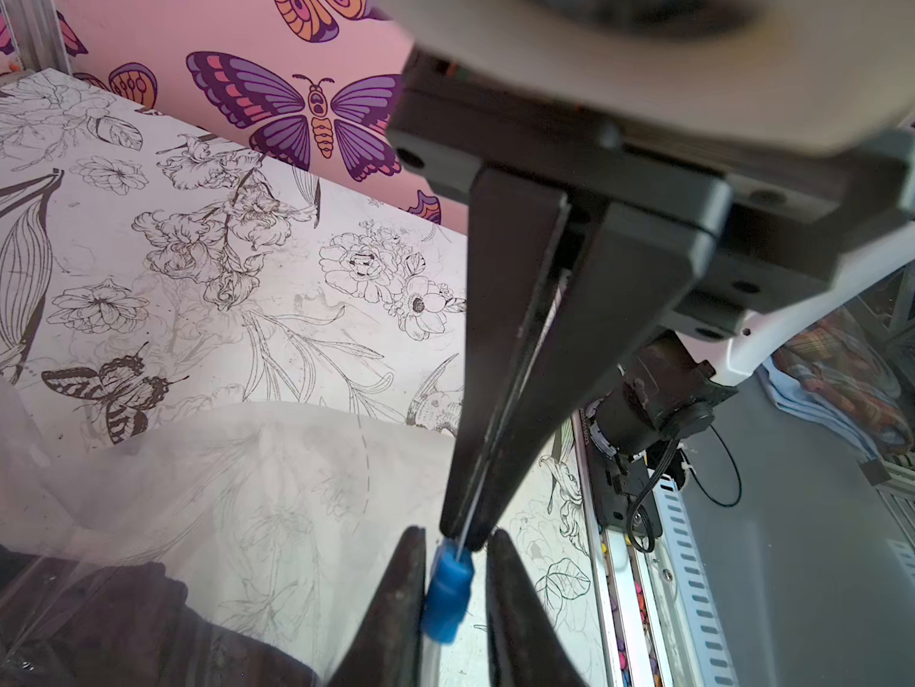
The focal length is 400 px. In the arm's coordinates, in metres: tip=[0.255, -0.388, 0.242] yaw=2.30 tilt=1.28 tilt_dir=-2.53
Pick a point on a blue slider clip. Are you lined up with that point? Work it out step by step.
Blue slider clip: at (447, 585)
Where the gripper would land, going straight down: (463, 547)
Error right in the image ≈ -0.004 m
Error up in the image ≈ -0.007 m
Image right, in the arm's axes = (cos(yaw), sin(yaw)) = (cos(2.30), sin(2.30)) = (-0.666, 0.746)
Image up, in the arm's axes = (-sin(yaw), cos(yaw)) = (-0.746, -0.666)
Move = error right × image right + error up × image up = -0.004 × (-0.666, 0.746) + (-0.007) × (-0.746, -0.666) = (0.008, 0.002) m
Goal = tip + move = (0.255, -0.388) + (0.008, 0.002) = (0.263, -0.386) m
Distance to move = √(0.008² + 0.002²) = 0.008 m
Lined up (within 0.02 m)? 0.008 < 0.02, so yes
